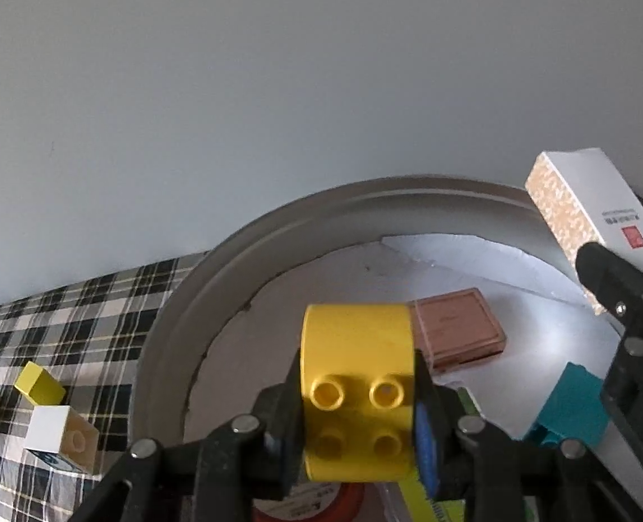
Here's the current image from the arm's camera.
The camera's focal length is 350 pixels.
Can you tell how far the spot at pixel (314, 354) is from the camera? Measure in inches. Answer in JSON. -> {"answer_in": 3.4}
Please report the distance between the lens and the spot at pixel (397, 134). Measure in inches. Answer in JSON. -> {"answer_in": 10.5}
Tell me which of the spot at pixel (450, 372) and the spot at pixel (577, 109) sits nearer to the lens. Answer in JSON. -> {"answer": "spot at pixel (450, 372)"}
